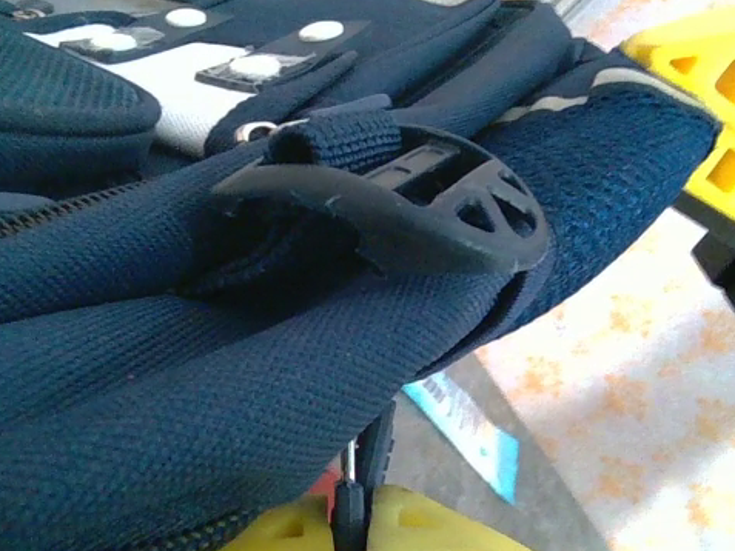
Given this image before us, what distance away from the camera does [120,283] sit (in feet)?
0.270

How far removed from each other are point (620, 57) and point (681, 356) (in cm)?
57.7

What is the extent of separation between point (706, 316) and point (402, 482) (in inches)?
16.04

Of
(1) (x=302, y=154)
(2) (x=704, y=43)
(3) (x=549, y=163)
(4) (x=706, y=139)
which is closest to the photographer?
(1) (x=302, y=154)

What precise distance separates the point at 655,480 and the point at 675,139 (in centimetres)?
63.9

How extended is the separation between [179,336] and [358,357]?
2.6 cm

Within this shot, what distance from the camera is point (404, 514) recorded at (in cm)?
8.1

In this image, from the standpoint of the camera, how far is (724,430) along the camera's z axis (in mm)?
627

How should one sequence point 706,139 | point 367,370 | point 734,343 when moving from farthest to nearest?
point 734,343 > point 706,139 > point 367,370

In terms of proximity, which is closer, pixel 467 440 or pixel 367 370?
pixel 367 370

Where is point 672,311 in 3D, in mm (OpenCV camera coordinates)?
(330, 39, 660)

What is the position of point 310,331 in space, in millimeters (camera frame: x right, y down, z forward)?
(-7, 7, 70)

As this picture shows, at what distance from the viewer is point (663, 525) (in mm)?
651

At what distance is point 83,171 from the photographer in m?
0.132

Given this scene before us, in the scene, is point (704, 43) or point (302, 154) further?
point (704, 43)

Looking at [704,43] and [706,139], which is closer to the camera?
[706,139]

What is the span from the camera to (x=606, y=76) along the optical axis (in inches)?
5.84

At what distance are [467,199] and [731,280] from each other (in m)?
0.169

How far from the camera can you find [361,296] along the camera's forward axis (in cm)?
7.7

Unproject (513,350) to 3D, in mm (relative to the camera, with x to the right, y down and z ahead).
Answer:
(181, 93, 753)

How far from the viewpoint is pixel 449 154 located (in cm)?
9.9

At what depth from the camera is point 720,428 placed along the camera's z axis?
629 mm

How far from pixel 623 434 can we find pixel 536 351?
133mm
